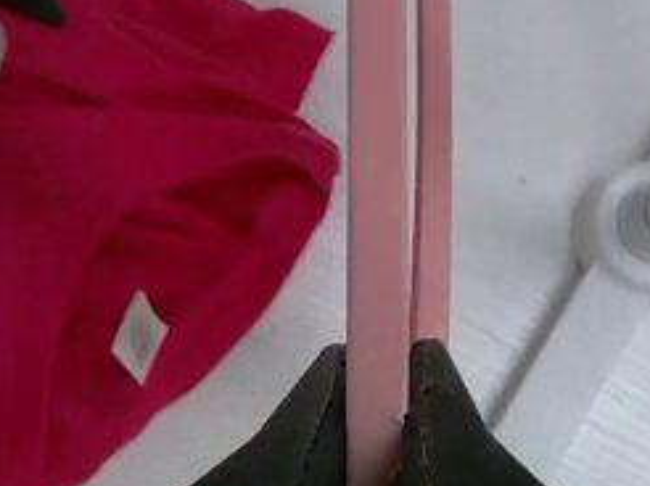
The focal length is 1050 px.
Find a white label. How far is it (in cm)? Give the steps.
Pixel: (141, 334)
Endpoints: (125, 369), (153, 309)
Size in the image = sqrt((153 - 125)^2 + (369 - 309)^2) = 66 px
True size: about 2.6 cm
Depth = focal length * true size / size in the image = 1050 * 2.6 / 66 = 41.4 cm
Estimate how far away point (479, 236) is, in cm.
46.0
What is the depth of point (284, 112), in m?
0.442
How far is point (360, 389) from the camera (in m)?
0.121
